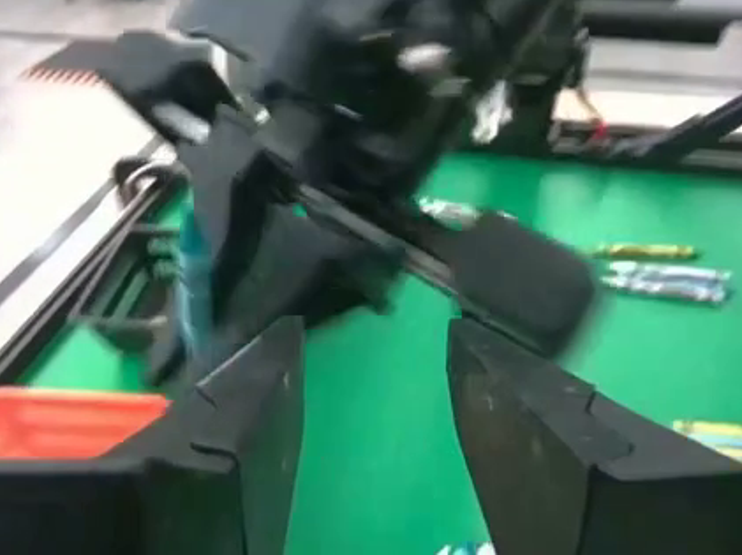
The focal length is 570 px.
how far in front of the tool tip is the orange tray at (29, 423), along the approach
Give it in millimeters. 217 mm
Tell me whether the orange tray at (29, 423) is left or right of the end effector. left
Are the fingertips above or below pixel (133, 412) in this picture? above
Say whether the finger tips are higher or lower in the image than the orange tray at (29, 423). higher
